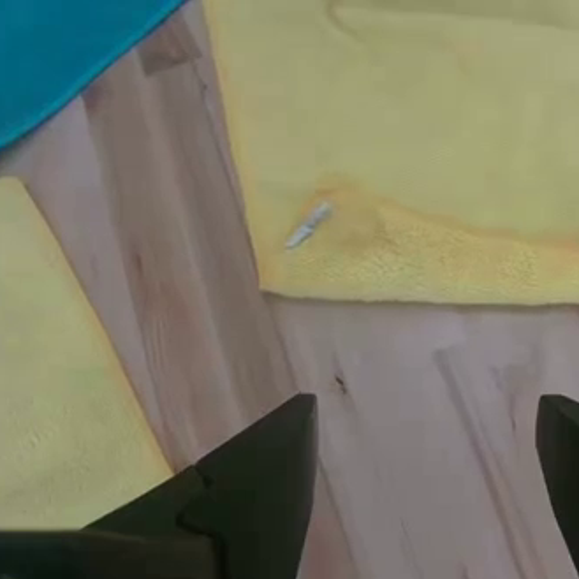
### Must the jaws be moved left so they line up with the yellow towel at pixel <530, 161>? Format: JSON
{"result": false}

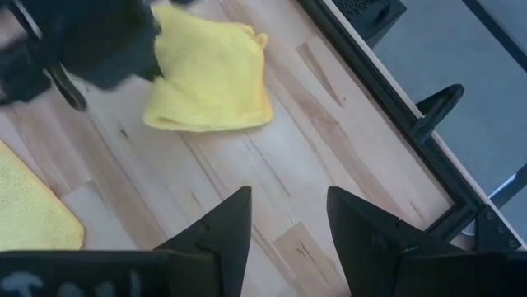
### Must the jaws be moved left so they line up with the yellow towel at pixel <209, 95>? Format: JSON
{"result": true}

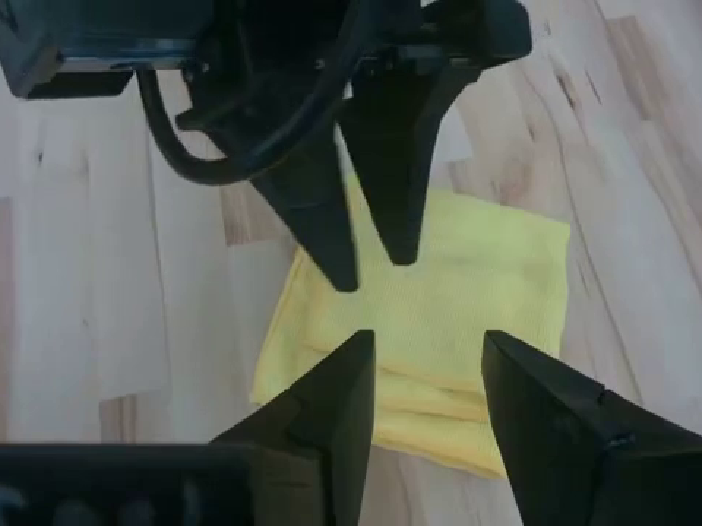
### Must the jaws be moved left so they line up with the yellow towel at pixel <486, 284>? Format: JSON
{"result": false}

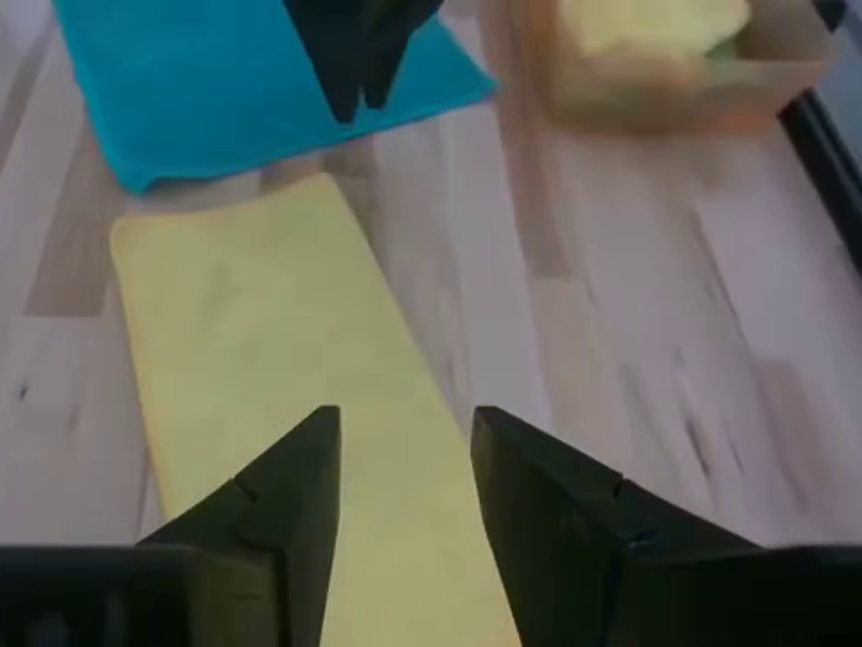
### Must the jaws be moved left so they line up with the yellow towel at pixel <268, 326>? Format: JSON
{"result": true}

